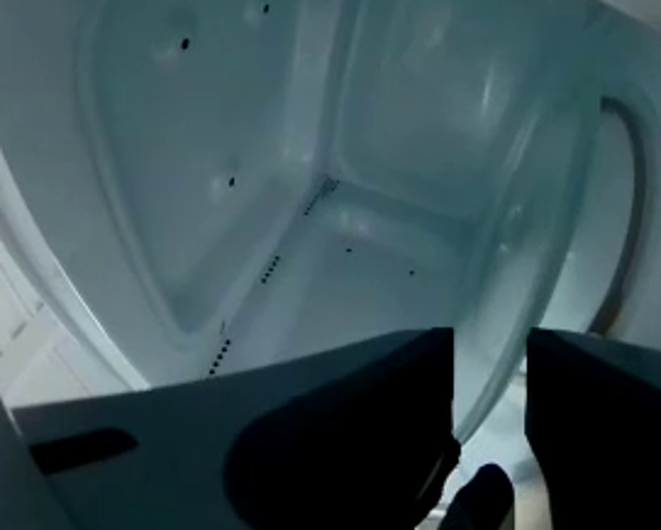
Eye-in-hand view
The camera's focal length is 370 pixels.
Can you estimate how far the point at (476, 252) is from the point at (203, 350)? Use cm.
23.2 cm.
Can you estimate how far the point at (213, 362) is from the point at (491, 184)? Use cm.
25.0 cm.
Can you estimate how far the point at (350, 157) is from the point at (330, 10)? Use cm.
15.4 cm.
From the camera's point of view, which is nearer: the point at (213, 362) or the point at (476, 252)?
The point at (213, 362).
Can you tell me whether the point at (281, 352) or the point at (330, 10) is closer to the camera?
The point at (330, 10).
